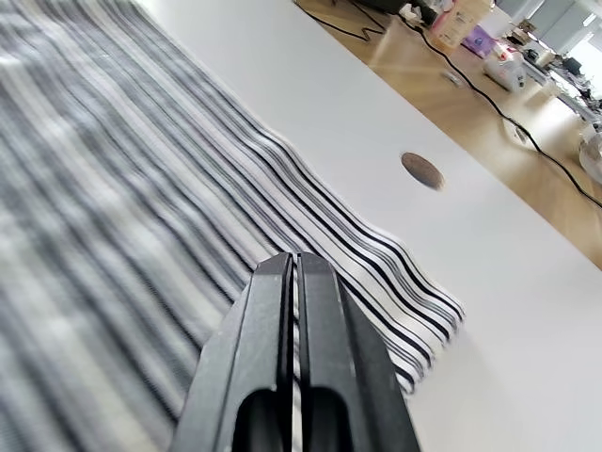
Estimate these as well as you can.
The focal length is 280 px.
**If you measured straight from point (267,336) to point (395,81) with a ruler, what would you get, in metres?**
0.467

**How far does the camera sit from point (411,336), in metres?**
0.157

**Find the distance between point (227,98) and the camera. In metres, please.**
0.222

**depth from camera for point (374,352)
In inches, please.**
2.4

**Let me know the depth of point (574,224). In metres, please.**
0.385

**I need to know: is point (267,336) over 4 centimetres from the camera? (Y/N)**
Y.

